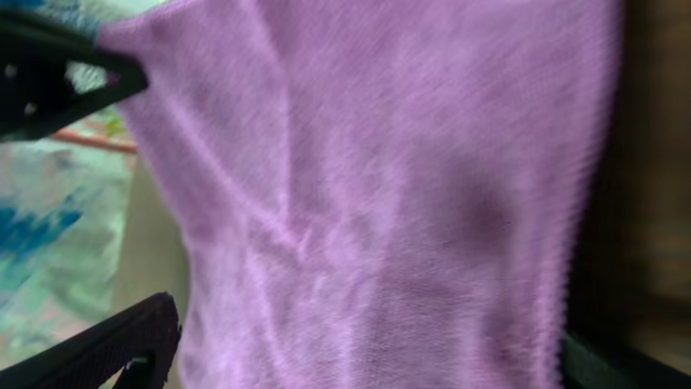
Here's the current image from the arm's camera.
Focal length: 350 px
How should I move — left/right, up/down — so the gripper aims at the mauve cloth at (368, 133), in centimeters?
1.1 right; 3.0 up

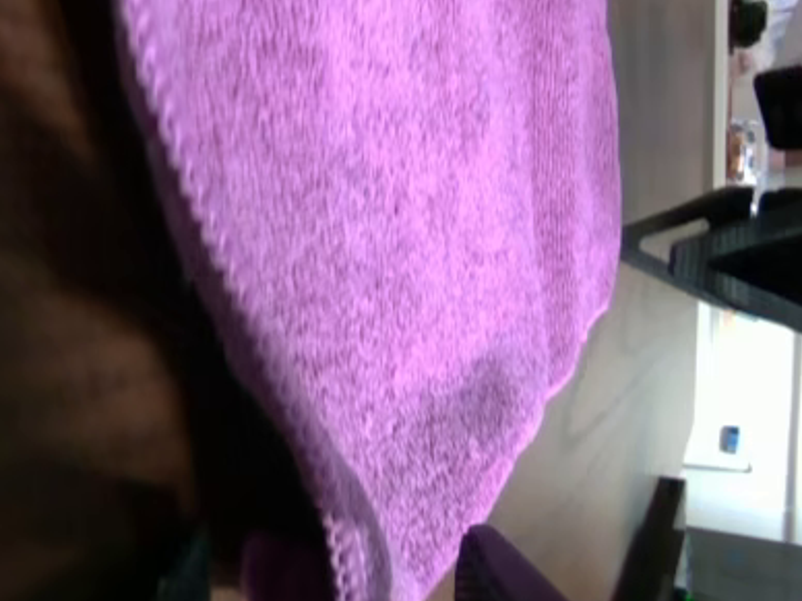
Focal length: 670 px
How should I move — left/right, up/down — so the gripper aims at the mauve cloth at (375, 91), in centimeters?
1.0 right; 5.4 up

